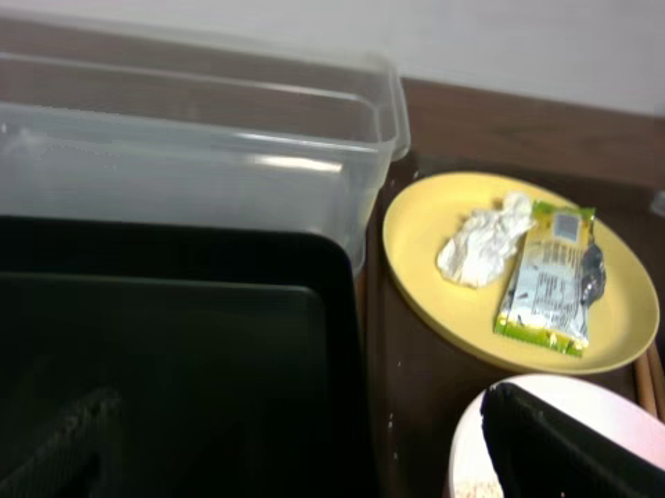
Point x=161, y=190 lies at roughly 10.6 inches from the camera.
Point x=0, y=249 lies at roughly 10.4 inches from the camera.
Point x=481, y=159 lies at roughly 17.5 inches from the camera.
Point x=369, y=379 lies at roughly 10.2 inches from the camera.
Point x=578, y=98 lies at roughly 22.5 inches from the camera.
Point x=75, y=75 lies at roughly 13.5 inches from the camera.
